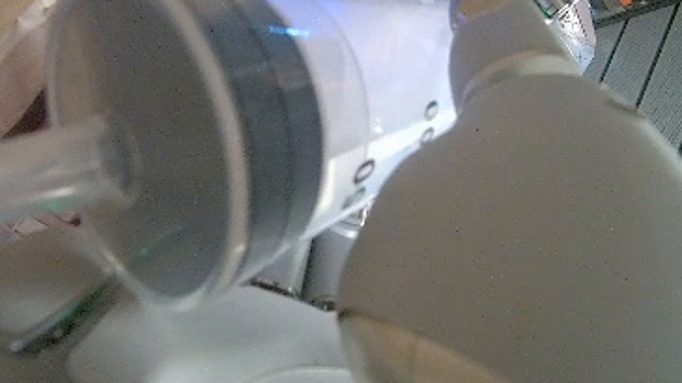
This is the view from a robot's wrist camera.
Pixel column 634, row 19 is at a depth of 1.99 m.
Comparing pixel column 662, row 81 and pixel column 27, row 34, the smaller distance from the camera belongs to pixel column 27, row 34.
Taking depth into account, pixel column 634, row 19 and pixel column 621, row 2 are 0.13 m apart.
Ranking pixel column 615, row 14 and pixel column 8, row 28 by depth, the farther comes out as pixel column 615, row 14.
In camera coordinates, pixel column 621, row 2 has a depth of 2.07 m.
